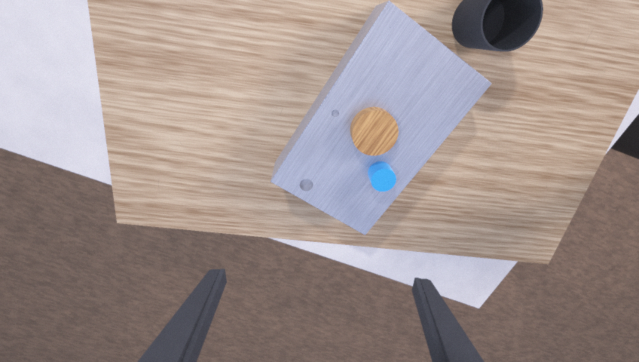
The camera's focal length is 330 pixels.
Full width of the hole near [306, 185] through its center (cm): 1.3
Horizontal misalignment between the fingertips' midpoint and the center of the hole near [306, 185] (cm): 3.6
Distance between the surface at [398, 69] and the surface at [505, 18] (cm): 12.6
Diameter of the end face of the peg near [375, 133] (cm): 4.1
